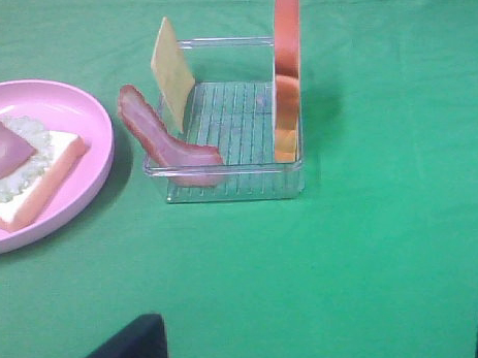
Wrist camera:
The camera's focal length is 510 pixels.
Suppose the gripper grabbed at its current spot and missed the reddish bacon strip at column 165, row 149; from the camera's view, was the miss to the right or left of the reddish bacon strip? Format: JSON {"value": "right"}
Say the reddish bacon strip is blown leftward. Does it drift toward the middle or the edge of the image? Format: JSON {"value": "the edge"}
